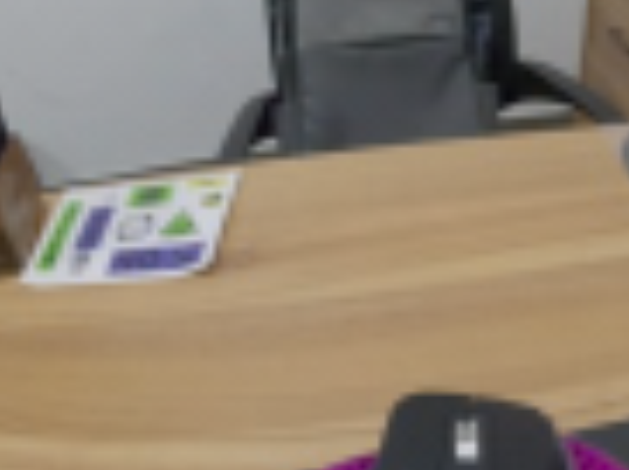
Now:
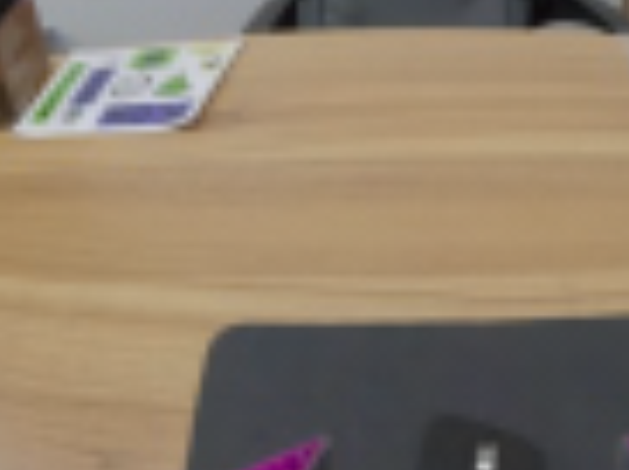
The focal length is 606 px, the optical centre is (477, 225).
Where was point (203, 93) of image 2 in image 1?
[213, 234]
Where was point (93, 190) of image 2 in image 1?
[120, 344]
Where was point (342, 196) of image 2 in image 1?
[374, 333]
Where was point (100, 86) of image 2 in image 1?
[102, 228]
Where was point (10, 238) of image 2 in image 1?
[43, 398]
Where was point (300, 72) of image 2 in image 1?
[304, 203]
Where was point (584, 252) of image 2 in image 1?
[609, 359]
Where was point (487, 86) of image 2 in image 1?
[488, 200]
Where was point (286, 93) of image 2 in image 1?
[296, 226]
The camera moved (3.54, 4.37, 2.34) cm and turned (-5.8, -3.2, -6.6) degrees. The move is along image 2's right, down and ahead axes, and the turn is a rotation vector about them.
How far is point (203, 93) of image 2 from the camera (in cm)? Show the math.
In image 1: (213, 234)
Lens distortion: too large to triangulate
Depth by eye ≈ 45.6 cm
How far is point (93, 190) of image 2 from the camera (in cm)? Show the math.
In image 1: (120, 344)
Lens distortion: too large to triangulate
Depth by eye ≈ 37.6 cm
